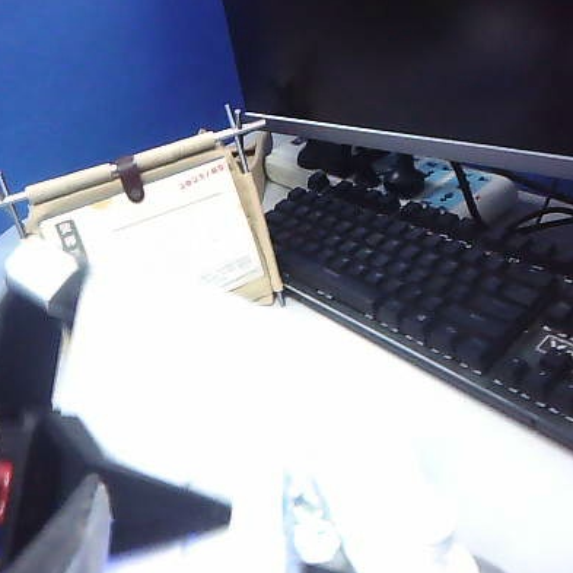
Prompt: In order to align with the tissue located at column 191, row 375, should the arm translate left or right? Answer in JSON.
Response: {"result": "left"}

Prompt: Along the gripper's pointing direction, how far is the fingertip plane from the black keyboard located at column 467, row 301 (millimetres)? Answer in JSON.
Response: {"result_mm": 322}

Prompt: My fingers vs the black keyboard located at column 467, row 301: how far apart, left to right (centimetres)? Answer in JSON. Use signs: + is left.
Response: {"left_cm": -15.5}

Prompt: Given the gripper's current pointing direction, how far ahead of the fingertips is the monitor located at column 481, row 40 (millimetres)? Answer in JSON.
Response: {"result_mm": 356}

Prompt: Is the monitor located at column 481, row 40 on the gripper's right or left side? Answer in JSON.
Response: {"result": "right"}

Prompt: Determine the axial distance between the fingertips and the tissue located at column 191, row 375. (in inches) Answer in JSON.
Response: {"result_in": 5.6}

